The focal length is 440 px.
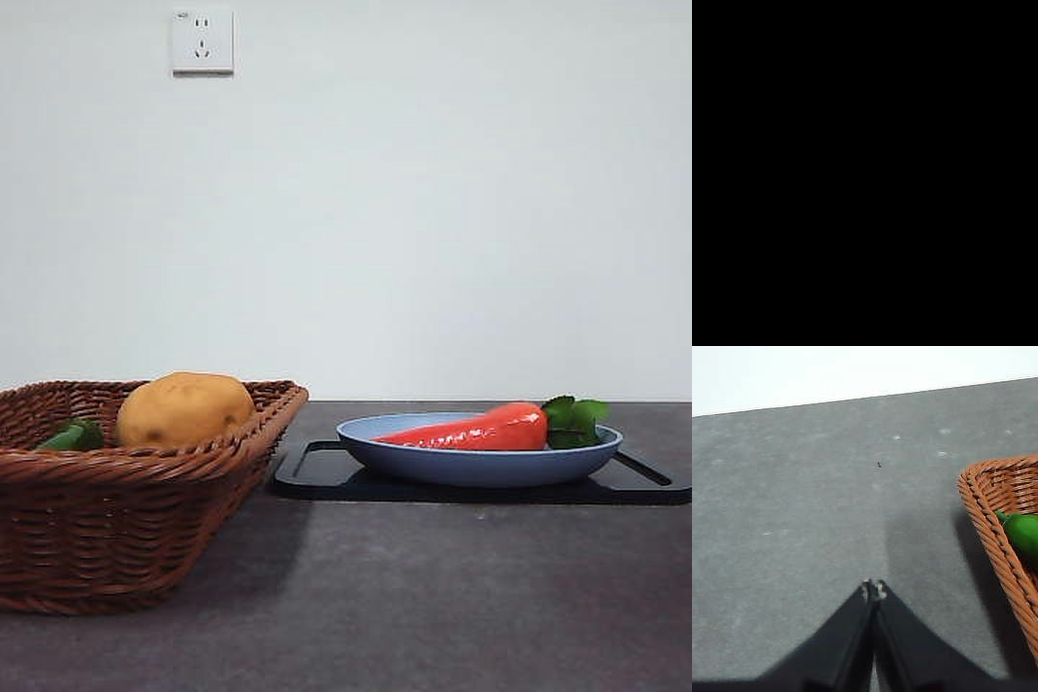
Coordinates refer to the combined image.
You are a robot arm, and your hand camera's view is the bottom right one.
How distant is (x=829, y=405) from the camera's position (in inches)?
29.08

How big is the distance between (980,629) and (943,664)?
0.218 meters

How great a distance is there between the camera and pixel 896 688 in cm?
9.0

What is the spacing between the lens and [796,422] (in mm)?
688

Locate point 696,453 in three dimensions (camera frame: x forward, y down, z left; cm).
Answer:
(61.8, -9.2, 23.4)

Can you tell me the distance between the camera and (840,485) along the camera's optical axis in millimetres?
484

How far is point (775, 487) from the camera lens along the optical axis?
0.496 m

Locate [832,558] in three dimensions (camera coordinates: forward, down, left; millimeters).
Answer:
(371, 33, 27)

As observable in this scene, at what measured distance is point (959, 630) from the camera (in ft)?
0.950

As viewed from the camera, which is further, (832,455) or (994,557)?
(832,455)

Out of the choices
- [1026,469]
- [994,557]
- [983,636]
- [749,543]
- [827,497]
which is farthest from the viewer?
[827,497]

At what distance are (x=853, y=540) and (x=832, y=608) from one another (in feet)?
0.279

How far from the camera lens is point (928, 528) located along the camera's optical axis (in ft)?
1.294

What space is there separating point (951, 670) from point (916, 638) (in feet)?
0.046

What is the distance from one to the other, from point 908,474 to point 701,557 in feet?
0.753

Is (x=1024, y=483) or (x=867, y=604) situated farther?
(x=1024, y=483)

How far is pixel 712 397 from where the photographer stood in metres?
0.739
